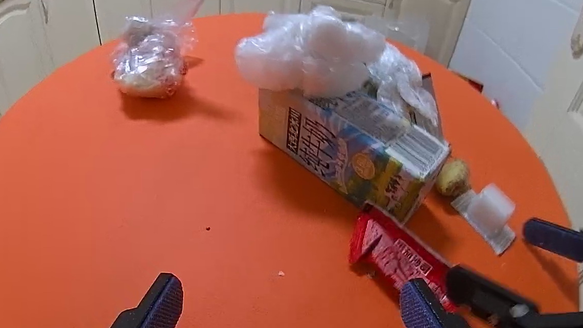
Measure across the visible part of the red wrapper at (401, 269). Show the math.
True size: about 2.7 cm
Edges: (393, 286), (418, 241)
Size in the image = sqrt((418 - 393)^2 + (286 - 241)^2) = 51 px
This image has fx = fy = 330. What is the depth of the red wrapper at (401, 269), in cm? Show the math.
Depth = focal length * true size / size in the image = 330 * 2.7 / 51 = 17.5 cm
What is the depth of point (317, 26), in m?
0.153
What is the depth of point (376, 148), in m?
0.171
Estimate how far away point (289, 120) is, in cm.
21.0
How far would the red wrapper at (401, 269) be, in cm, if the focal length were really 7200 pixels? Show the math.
Depth = focal length * true size / size in the image = 7200 * 2.7 / 51 = 381.2 cm
